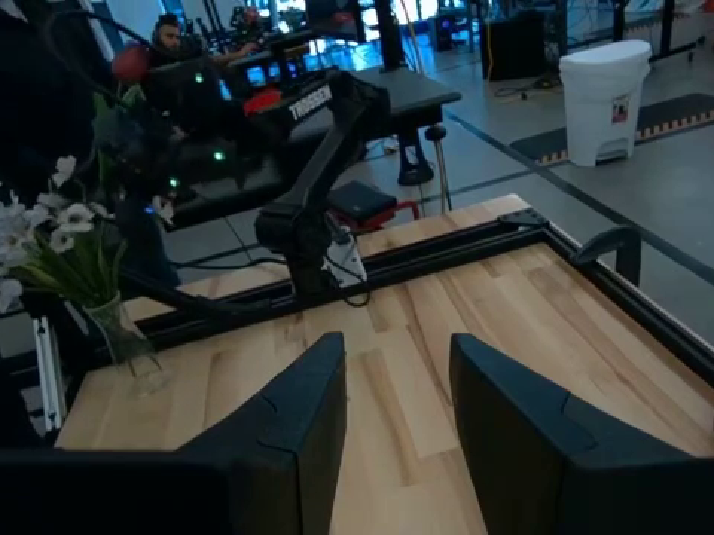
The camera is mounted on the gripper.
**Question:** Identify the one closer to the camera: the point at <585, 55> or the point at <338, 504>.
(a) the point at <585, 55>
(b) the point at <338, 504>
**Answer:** b

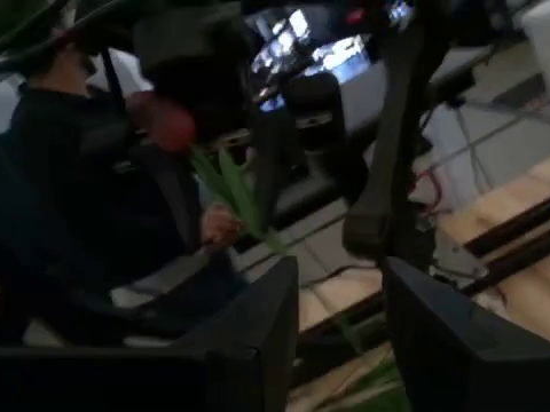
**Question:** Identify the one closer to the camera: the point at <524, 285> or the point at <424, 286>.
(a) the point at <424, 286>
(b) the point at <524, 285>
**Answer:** a

